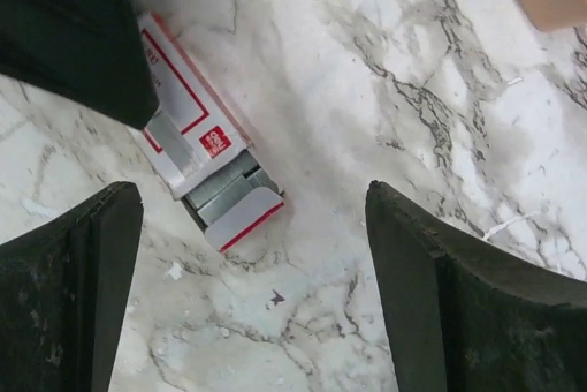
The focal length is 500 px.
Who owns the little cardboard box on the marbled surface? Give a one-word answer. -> Unknown
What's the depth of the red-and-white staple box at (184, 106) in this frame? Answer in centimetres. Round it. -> 20 cm.
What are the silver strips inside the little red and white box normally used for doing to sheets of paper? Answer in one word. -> Fastening
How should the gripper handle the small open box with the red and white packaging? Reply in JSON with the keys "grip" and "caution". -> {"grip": "hold it gently by its long sides", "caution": "keep it level so the contents don't slide out of the open end"}
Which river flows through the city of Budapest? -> The Danube flows through Budapest.
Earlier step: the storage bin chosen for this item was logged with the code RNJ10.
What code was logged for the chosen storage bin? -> Bin code RNJ10
